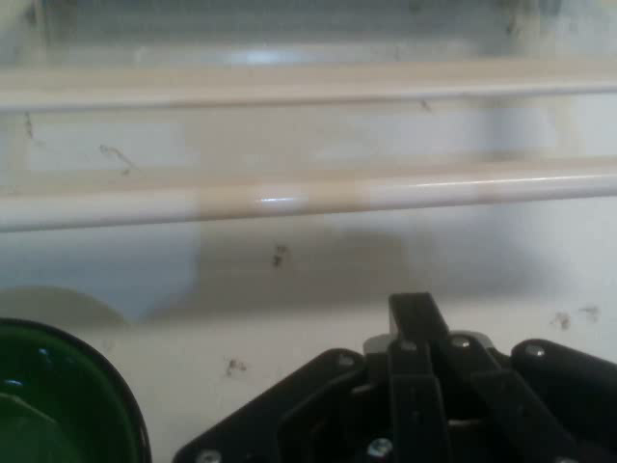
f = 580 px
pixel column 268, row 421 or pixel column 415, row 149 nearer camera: pixel column 268, row 421
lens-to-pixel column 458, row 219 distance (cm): 38.5
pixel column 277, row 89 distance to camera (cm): 23.1
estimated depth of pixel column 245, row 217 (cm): 25.0
